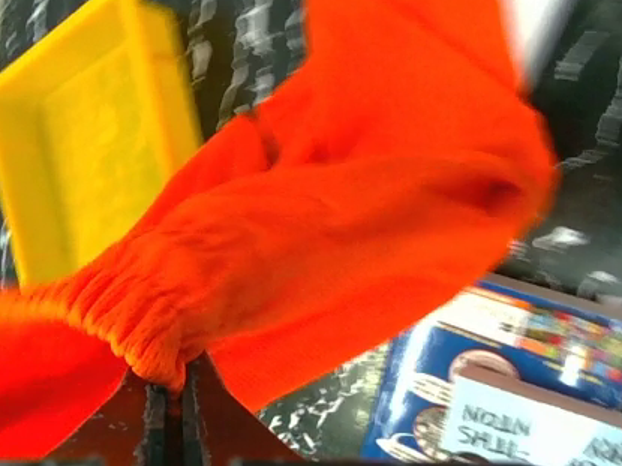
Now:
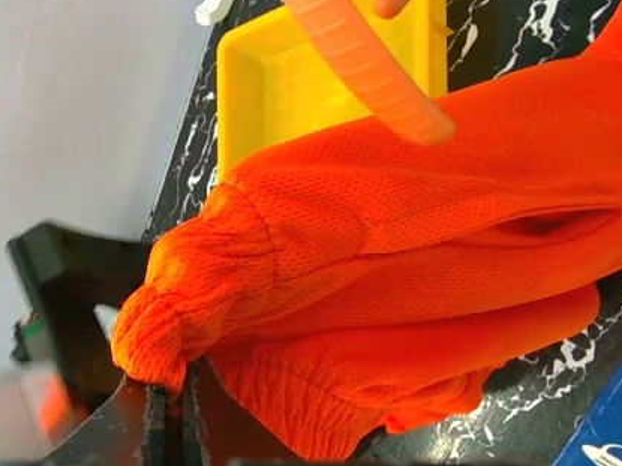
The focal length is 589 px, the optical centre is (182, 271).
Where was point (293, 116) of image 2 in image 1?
[72, 156]
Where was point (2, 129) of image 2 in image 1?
out of view
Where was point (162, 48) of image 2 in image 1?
out of view
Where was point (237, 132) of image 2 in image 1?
[20, 183]
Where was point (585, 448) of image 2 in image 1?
[378, 442]
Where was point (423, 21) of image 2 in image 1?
[138, 56]
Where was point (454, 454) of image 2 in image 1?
on the gripper
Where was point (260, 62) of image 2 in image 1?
[28, 113]
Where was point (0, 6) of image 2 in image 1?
out of view
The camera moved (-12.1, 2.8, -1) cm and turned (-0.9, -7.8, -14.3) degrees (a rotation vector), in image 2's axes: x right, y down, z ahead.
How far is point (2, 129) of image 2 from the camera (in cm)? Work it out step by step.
Same point in image 1: out of view, so can't triangulate
Estimated depth ≈ 73.6 cm
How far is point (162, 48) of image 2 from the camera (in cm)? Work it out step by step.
Same point in image 1: out of view, so can't triangulate
Estimated depth ≈ 80.2 cm
